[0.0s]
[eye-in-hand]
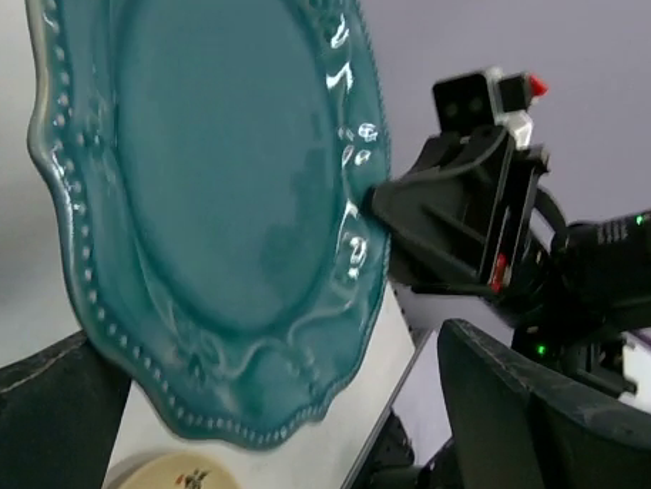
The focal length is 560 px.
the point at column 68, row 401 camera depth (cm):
10.6
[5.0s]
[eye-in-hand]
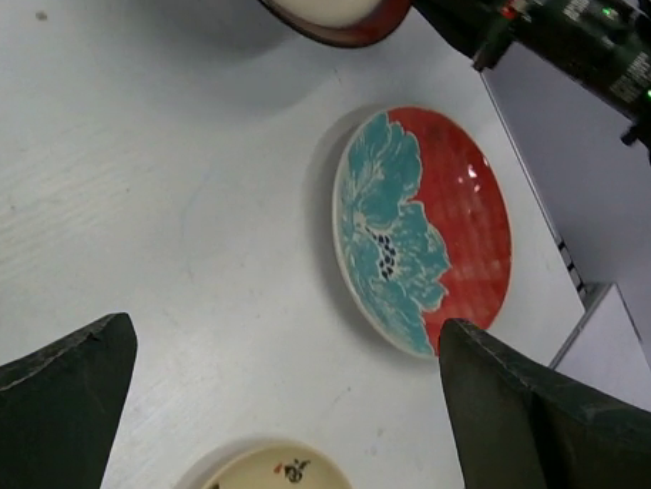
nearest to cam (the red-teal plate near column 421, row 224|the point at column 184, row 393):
point at column 184, row 393
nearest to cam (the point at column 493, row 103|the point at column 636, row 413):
point at column 636, row 413
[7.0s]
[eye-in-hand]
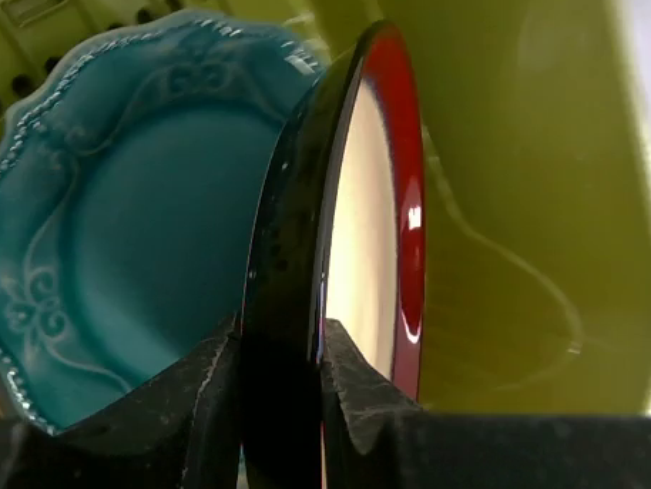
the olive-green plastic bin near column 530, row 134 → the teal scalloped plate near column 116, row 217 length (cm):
18.7
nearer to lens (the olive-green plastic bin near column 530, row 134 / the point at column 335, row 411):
point at column 335, row 411
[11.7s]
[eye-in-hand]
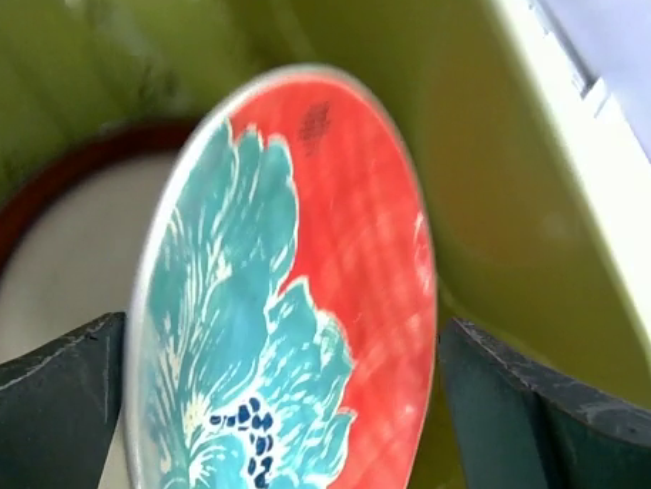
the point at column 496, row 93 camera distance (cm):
23.7
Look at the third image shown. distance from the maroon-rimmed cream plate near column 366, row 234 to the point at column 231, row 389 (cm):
12.4
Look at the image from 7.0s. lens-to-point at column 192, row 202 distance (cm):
23.8
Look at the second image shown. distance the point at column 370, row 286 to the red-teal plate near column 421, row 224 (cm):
8.8
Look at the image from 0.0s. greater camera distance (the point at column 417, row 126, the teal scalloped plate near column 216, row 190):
point at column 417, row 126
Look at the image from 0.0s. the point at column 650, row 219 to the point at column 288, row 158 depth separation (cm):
11.6
